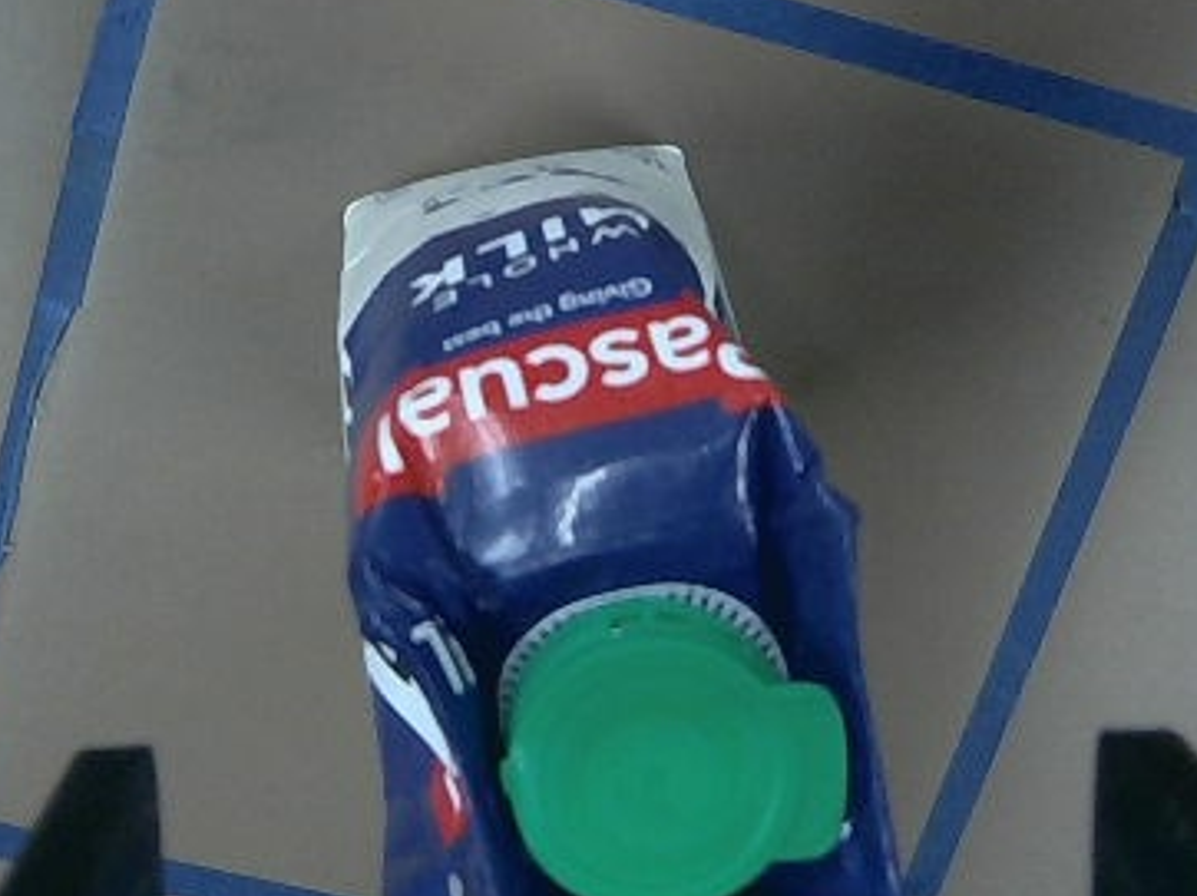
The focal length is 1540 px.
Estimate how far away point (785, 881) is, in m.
0.162
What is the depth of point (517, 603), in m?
0.166
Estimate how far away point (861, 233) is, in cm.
33.9
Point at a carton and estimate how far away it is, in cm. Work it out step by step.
Position in the image: (563, 414)
Endpoints: (366, 650), (854, 563)
Span in the image = √((854 − 366)² + (650 − 563)²) = 496 px
Real span ≈ 5.4 cm
Depth = focal length × real span ÷ span in the image = 1540 × 5.4 ÷ 496 = 16.8 cm
